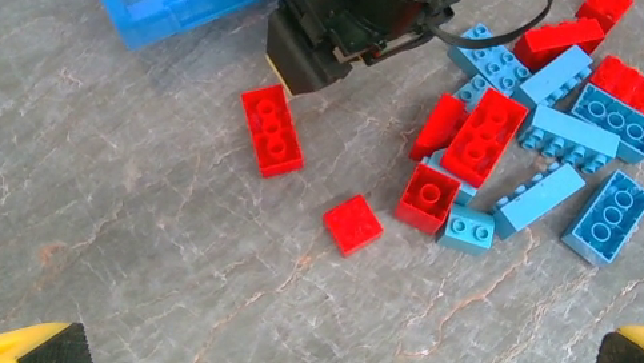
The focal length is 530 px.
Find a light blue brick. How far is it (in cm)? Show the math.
Location: (608, 218)
Opposite edges: (587, 203), (630, 234)
Size in the image = √((630 - 587)² + (234 - 203)²) = 53 px
Physical size ≈ 3.6 cm
Depth = focal length × physical size / size in the image = 530 × 3.6 / 53 = 36.0 cm
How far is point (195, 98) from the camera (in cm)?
41.6
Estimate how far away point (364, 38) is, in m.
0.313
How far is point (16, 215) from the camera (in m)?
0.376
